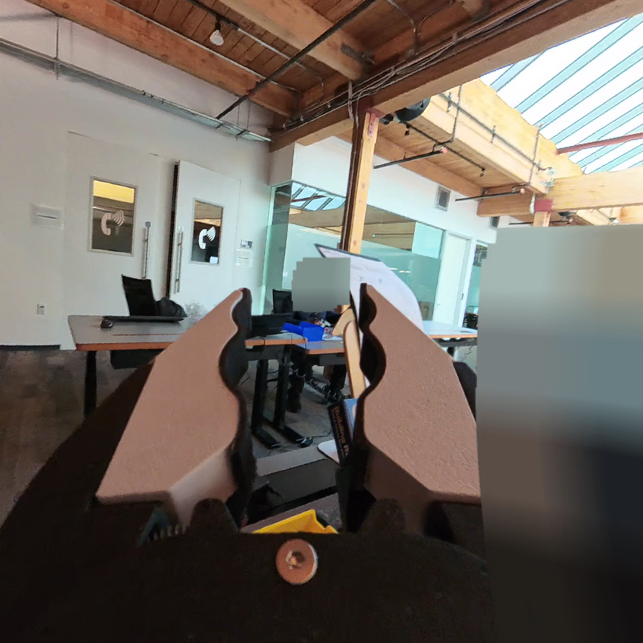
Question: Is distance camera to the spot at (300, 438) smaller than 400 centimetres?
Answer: Yep.

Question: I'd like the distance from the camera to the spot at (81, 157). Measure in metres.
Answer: It's 3.654 metres away.

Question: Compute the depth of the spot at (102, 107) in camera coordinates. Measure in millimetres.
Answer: I'd say 3686 millimetres.

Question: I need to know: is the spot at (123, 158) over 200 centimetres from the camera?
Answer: Yep.

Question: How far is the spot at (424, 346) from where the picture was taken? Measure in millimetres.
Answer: I'd estimate 100 millimetres.

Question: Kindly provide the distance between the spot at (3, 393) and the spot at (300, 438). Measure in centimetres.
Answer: ~226.8 centimetres

